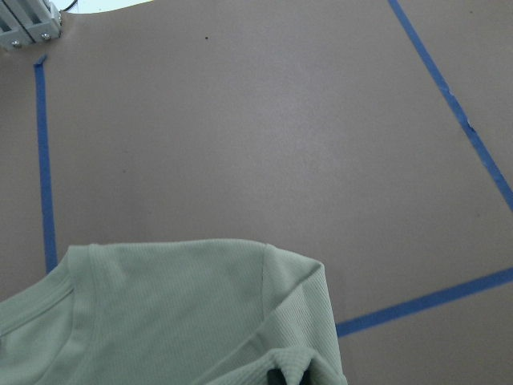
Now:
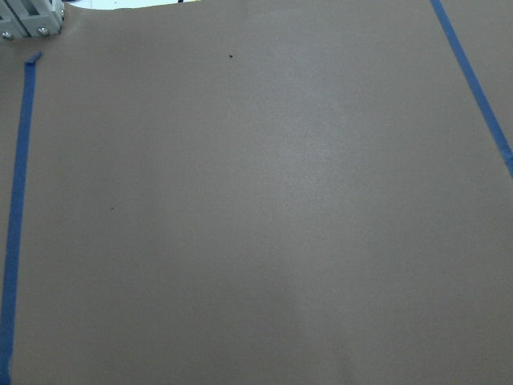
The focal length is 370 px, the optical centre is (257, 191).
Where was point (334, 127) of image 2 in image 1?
[300, 84]
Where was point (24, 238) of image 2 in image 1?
[56, 203]
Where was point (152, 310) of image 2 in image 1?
[168, 244]
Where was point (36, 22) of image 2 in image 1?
[39, 29]
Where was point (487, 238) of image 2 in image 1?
[433, 156]
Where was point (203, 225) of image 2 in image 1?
[201, 175]
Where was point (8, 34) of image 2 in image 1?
[17, 42]
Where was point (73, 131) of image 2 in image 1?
[83, 115]
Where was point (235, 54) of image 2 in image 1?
[210, 36]
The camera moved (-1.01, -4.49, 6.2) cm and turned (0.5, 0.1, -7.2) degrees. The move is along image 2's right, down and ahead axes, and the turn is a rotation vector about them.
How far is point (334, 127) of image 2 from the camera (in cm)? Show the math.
Same point in image 1: (300, 84)
Lens distortion: small
Corrected for the turn = (300, 84) rotated by (-0.5, -0.1, 7.2) degrees = (312, 94)
Disparity in y = 94 - 127 = -33 px
Pixels from centre = 94 - 191 = -97 px
Depth = (focal length × move down - pixels from centre × move ahead) / disparity = (370 × (-4.49) - (-97) × 6.2) / (-33) = (-1661.3 - (-601.4)) / (-33) = -1059.9 / (-33) = 32.1 cm
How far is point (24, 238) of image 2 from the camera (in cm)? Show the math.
Same point in image 1: (56, 203)
Lens distortion: small
Corrected for the turn = (56, 203) rotated by (-0.5, -0.1, 7.2) degrees = (55, 181)
Disparity in y = 181 - 238 = -57 px
Pixels from centre = 181 - 191 = -10 px
Depth = (focal length × move down - pixels from centre × move ahead) / disparity = (370 × (-4.49) - (-10) × 6.2) / (-57) = (-1661.3 - (-62)) / (-57) = -1599.3 / (-57) = 28.1 cm
